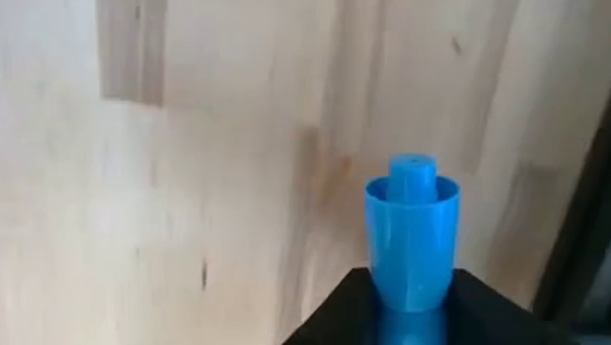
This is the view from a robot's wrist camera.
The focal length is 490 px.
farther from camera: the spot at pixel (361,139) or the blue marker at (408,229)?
spot at pixel (361,139)

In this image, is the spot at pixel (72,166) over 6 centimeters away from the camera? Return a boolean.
True

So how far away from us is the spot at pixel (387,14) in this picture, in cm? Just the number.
9.9

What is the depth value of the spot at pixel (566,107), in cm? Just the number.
10.2

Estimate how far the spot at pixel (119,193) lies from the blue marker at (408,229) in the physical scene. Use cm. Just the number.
6.9

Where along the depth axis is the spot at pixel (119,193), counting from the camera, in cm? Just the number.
11.8

